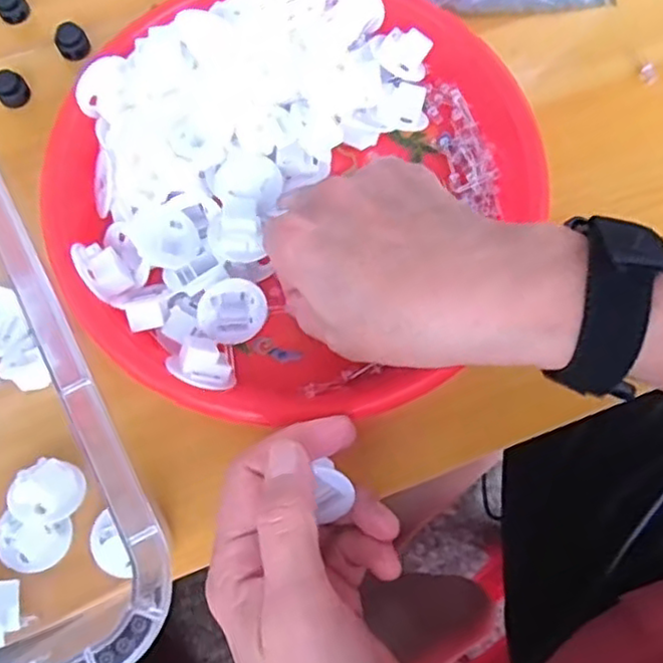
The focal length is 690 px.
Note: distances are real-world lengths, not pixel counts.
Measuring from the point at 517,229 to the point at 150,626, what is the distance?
0.169m

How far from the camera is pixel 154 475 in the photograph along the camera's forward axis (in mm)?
316

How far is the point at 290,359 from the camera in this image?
334 millimetres

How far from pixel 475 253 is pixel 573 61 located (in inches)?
8.73

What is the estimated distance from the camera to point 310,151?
1.135ft

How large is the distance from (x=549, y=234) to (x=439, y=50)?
17.8 centimetres

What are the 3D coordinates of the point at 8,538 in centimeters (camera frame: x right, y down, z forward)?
(-14.4, 9.3, 30.2)

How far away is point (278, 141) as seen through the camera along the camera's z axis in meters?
0.345

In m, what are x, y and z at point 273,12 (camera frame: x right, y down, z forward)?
(-0.029, -0.161, 0.347)

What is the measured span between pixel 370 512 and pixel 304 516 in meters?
0.047

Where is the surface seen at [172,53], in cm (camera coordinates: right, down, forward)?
(-7.8, -13.6, 33.6)

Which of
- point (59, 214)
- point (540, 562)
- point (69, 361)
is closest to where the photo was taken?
point (69, 361)

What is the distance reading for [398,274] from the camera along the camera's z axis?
0.240 meters

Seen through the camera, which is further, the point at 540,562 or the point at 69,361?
the point at 540,562

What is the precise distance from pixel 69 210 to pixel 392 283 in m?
0.181

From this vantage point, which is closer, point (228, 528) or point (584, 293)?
point (584, 293)

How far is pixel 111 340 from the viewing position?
31.1 cm

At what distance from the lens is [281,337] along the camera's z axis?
1.110 ft

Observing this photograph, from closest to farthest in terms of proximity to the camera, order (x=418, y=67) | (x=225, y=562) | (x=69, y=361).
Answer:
(x=69, y=361) < (x=225, y=562) < (x=418, y=67)

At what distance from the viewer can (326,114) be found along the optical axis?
350 millimetres

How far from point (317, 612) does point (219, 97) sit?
0.246 m

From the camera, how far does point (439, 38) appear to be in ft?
1.203
